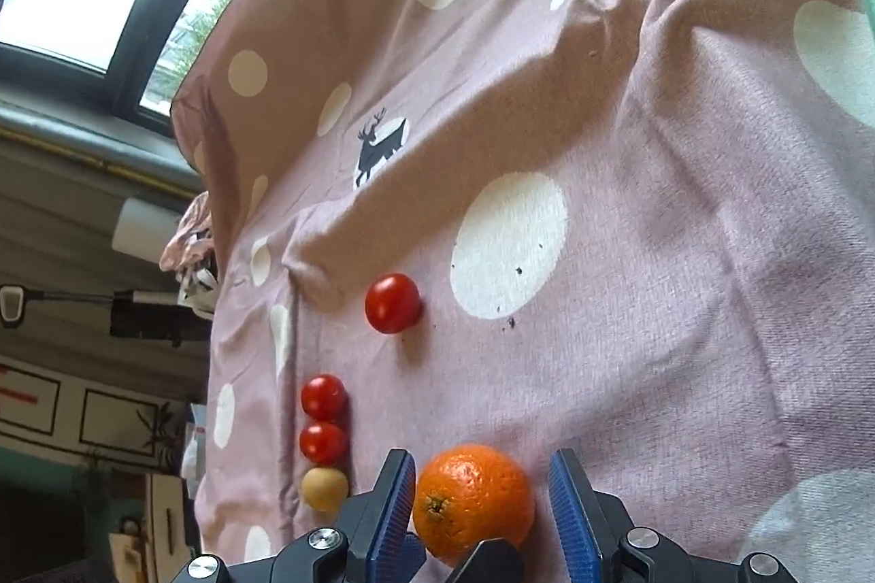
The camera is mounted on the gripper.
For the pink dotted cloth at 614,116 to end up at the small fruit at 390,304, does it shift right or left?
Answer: left
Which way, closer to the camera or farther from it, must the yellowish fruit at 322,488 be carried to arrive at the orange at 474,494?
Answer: closer
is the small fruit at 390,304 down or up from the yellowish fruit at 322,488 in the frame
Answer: up
